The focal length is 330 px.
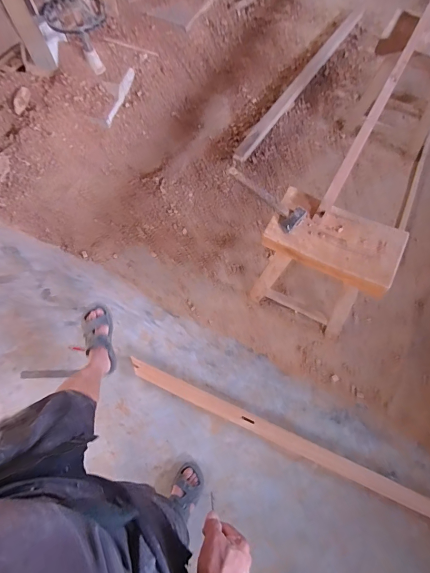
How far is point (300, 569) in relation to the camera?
45.66 inches

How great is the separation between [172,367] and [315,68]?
211.1 centimetres

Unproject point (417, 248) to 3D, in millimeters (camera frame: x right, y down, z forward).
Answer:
(1024, -192, 1663)

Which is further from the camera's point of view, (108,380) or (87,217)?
(87,217)

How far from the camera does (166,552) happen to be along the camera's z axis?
49.5 centimetres

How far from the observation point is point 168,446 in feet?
4.21

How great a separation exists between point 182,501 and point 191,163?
65.57 inches

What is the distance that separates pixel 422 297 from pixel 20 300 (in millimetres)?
1902

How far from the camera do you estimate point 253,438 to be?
128.4 cm

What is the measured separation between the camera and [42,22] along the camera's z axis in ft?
6.17

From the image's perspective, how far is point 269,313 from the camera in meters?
1.57

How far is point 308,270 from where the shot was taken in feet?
5.49

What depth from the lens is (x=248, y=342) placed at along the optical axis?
1.53 m

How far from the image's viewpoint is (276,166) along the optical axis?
189.9 cm

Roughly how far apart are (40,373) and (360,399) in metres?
1.37

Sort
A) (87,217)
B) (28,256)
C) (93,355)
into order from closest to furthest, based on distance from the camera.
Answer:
(93,355) < (28,256) < (87,217)

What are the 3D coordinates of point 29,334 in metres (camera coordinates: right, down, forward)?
(-0.837, 0.218, 1.496)

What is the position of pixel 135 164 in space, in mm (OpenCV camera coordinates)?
(-467, -715, 1981)

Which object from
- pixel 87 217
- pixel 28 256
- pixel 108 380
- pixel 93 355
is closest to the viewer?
pixel 93 355

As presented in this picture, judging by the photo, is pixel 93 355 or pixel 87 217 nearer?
pixel 93 355

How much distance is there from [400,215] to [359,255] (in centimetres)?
83.0

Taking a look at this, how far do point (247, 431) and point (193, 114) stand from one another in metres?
1.82
